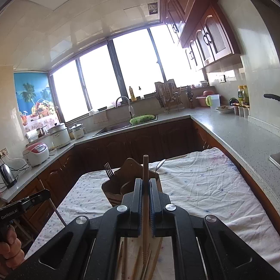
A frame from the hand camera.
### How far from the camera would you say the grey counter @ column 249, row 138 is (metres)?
The grey counter @ column 249, row 138 sits about 0.48 metres away.

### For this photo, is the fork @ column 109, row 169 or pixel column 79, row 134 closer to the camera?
That would be the fork @ column 109, row 169.

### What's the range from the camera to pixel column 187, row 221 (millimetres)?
59 millimetres or so.

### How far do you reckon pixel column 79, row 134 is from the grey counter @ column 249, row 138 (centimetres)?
Looks like 209 centimetres.

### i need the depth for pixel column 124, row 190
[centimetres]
Estimated at 30 centimetres.

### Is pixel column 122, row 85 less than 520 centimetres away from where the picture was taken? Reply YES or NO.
YES.

